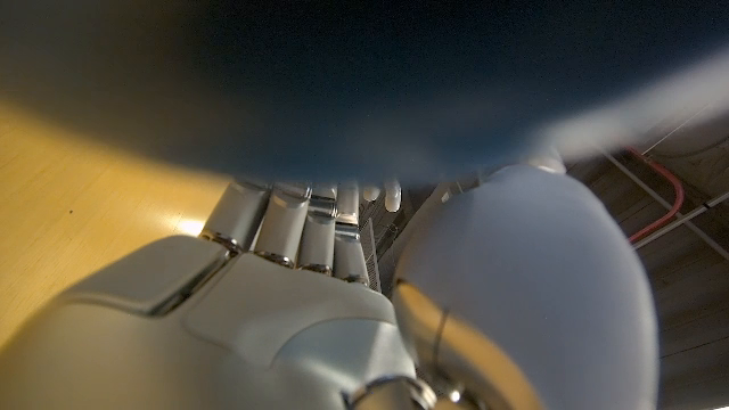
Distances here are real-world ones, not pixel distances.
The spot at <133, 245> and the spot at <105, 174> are 14 centimeters apart.
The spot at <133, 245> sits 40 centimeters from the camera.
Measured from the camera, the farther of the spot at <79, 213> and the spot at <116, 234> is the spot at <116, 234>.
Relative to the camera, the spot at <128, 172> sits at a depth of 34 centimeters.
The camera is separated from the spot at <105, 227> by 32 centimeters.
